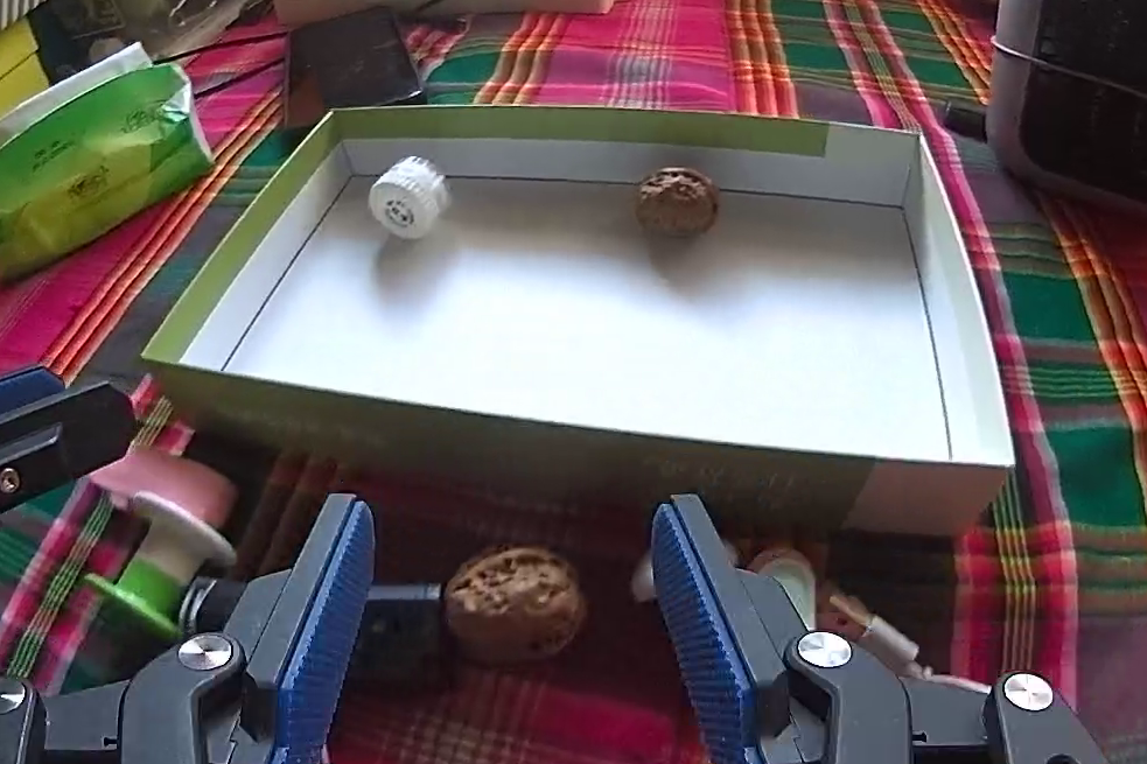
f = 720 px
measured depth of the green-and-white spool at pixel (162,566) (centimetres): 16.5
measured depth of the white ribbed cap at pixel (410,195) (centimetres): 25.6
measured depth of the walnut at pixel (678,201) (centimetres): 23.6
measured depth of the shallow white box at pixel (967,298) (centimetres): 17.6
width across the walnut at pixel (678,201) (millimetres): 29
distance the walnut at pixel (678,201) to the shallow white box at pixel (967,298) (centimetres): 10.2
